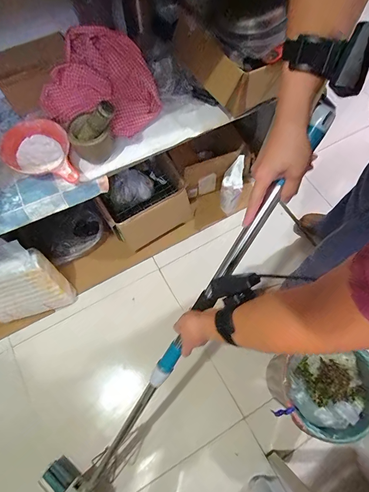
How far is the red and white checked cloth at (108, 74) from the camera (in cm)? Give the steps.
Endpoints: (40, 100), (161, 101)
Physical span ~ 34.1 cm
Apparent span = sqrt((161 - 40)**2 + (101 - 100)**2) = 121 px
Focal length ~ 290 px
Distance = focal length * physical span / apparent span = 290 * 34.1 / 121 = 81.7 cm
